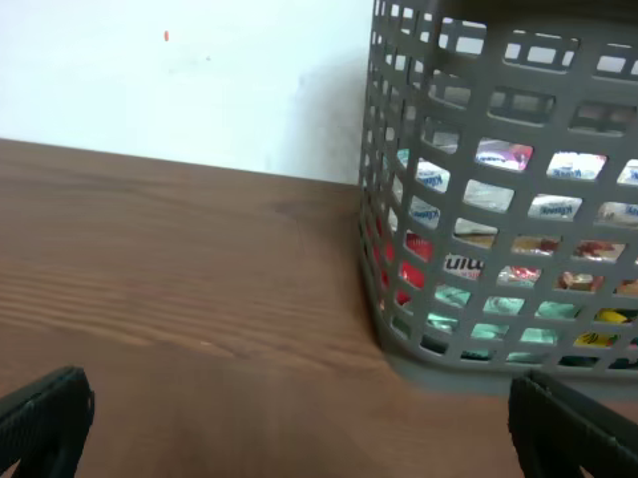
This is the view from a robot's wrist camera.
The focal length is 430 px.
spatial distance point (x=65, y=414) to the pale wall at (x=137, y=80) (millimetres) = 582
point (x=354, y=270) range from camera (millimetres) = 445
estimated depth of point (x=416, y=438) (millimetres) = 288
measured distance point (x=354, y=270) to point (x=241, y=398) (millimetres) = 193
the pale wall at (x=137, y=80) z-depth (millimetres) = 572
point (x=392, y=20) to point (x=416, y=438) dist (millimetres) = 280
